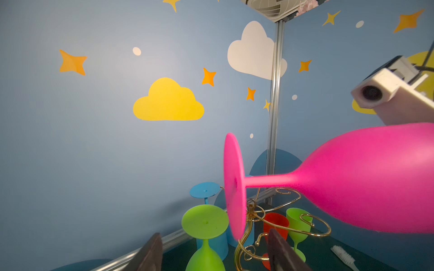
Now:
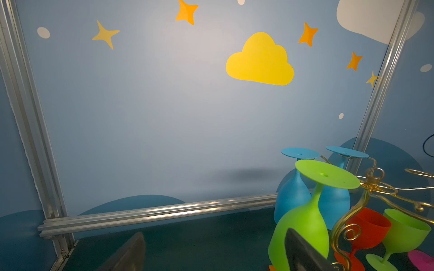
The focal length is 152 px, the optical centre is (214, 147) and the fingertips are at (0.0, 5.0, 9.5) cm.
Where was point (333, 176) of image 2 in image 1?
[211, 222]
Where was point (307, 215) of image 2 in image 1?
[201, 259]
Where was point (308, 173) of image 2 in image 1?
[188, 227]
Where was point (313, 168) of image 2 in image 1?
[197, 216]
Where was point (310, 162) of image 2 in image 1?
[197, 210]
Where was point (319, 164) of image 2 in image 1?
[204, 209]
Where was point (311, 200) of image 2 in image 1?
[203, 245]
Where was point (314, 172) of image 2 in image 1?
[197, 220]
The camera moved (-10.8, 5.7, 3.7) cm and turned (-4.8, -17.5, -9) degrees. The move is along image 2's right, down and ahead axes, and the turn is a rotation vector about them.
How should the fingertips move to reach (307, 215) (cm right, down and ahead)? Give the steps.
In image 1: (201, 259)
Lens distortion: small
With the camera's turn undone = (201, 259) rotated by (4.8, 17.5, 9) degrees = (231, 241)
Parallax in x = 231 - 307 = -76 px
Pixels from centre = 231 - 214 = 17 px
Depth = (focal length * move right - pixels from centre * move ahead) / parallax = (152 * (-10.8) - 17 * 3.7) / (-76) = (-1641.6 - 62.9) / (-76) = -1704.5 / (-76) = 22.4 cm
Right of the camera: about 13.8 cm
Down from the camera: about 9.3 cm
From the fingertips = (right, down, depth) - fingertips = (13.8, 9.3, 22.4) - (0.0, 5.0, 9.5) = (13.8, 4.3, 12.9) cm
If I closed now, would that point be between the fingertips? no
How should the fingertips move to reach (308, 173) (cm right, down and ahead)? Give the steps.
In image 1: (188, 227)
Lens distortion: small
With the camera's turn undone = (188, 227) rotated by (4.8, 17.5, 9) degrees = (224, 209)
Parallax in x = 224 - 308 = -84 px
Pixels from centre = 224 - 214 = 10 px
Depth = (focal length * move right - pixels from centre * move ahead) / parallax = (152 * (-10.8) - 10 * 3.7) / (-84) = (-1641.6 - 37) / (-84) = -1678.6 / (-84) = 20.0 cm
Right of the camera: about 12.4 cm
Down from the camera: about 3.2 cm
From the fingertips = (right, down, depth) - fingertips = (12.4, 3.2, 20.0) - (0.0, 5.0, 9.5) = (12.4, -1.8, 10.5) cm
If I closed now, would that point be between the fingertips? no
